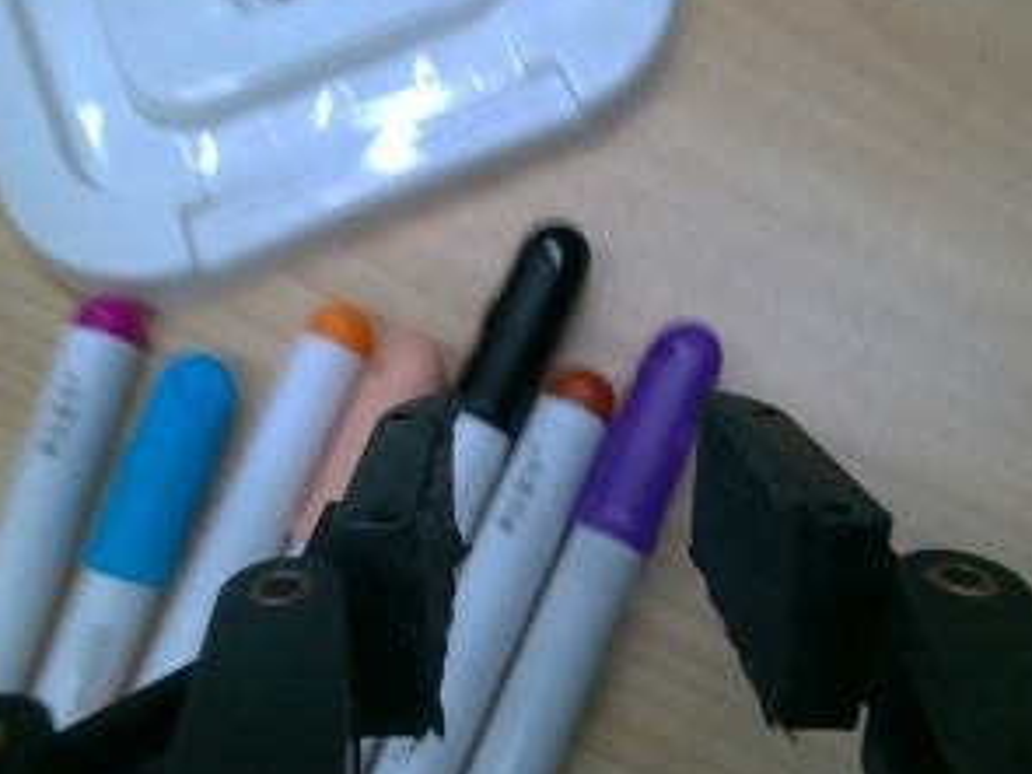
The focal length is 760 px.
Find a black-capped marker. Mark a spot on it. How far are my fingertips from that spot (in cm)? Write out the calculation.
Where the fingertips would meet: at (573, 443), depth ≈ 11.2 cm
Black-capped marker: at (533, 302), depth ≈ 15.6 cm
Ahead = object depth - fingertip depth = 15.6 - 11.2 = 4.4 cm
Right of the fingertips ≈ -0.5 cm
Down from the fingertips ≈ -2.6 cm
Straight-line distance = √(ahead² + right² + down²) = √(4.4² + (-0.5)² + (-2.6)²) = 5.1 cm
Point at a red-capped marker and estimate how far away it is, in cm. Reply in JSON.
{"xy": [582, 397], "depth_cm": 15.3}
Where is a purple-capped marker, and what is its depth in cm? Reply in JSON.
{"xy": [659, 418], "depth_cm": 15.0}
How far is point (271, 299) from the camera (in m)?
0.177
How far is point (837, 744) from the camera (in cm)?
14.7
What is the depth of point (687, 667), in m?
0.152
